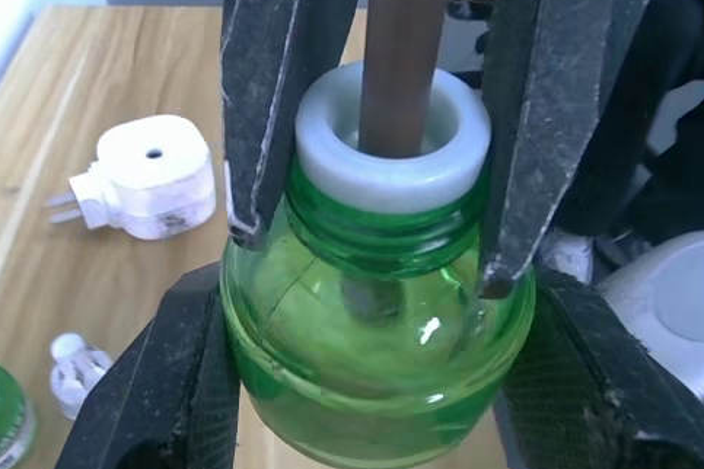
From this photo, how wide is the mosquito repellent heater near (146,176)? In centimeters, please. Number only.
7.2
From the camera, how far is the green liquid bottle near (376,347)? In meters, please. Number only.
0.066
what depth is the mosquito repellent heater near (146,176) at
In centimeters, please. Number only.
28.3
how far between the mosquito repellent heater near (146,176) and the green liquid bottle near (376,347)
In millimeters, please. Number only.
239
